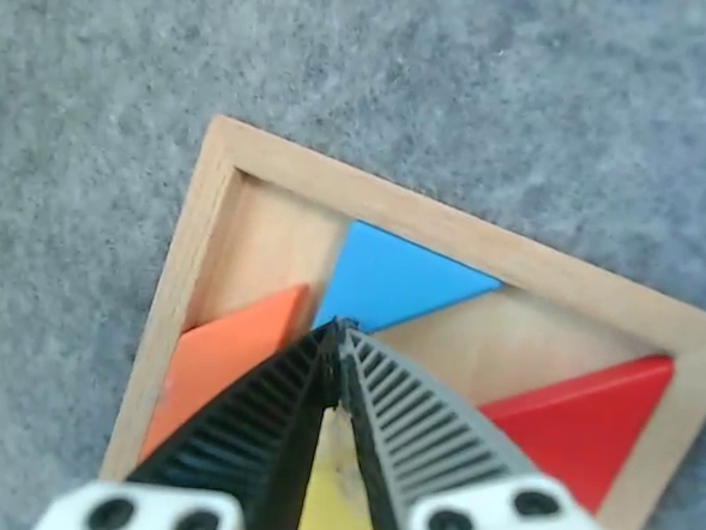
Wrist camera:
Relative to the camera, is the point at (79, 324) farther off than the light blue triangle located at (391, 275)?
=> yep
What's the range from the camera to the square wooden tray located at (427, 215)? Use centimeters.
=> 11.9 centimeters
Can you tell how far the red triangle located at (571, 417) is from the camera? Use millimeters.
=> 115 millimeters
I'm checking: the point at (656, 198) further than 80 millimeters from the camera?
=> yep
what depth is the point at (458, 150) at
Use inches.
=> 4.7 inches
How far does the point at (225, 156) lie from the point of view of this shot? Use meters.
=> 0.129 meters
